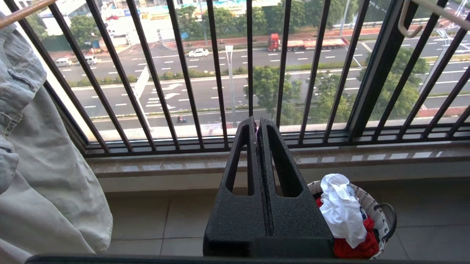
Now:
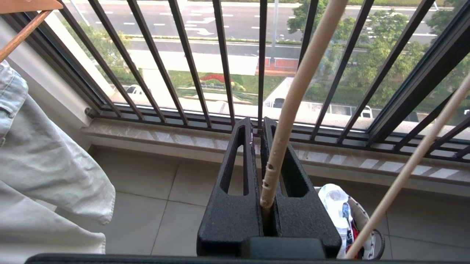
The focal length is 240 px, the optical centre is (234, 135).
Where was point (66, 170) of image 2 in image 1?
[70, 171]
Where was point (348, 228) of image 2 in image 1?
[359, 207]
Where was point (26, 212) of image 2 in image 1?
[34, 203]
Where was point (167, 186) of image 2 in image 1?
[161, 224]
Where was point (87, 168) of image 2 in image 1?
[88, 179]
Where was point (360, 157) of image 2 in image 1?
[347, 153]
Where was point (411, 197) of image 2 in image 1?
[400, 189]
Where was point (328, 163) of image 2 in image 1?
[320, 163]
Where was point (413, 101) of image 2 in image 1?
[376, 86]
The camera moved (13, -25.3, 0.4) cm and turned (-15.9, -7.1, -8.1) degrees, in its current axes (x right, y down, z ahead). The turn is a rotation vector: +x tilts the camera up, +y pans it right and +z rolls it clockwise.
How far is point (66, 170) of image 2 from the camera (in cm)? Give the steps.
Same point in image 1: (70, 171)
Lens distortion: small
With the camera's turn undone = (70, 171) rotated by (15.9, 7.1, 8.1) degrees = (111, 84)
Disparity in y = 84 - 170 = -86 px
Pixels from centre = 84 - 135 = -51 px
Depth = (focal length × move down - pixels from centre × move ahead) / disparity = (240 × (-25.3) - (-51) × 0.4) / (-86) = (-6072 - (-20.4)) / (-86) = -6051.6 / (-86) = 70.4 cm
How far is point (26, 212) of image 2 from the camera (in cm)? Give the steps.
Same point in image 1: (34, 203)
Lens distortion: small
With the camera's turn undone = (34, 203) rotated by (15.9, 7.1, 8.1) degrees = (81, 108)
Disparity in y = 108 - 212 = -104 px
Pixels from centre = 108 - 135 = -27 px
Depth = (focal length × move down - pixels from centre × move ahead) / disparity = (240 × (-25.3) - (-27) × 0.4) / (-104) = (-6072 - (-10.8)) / (-104) = -6061.2 / (-104) = 58.3 cm
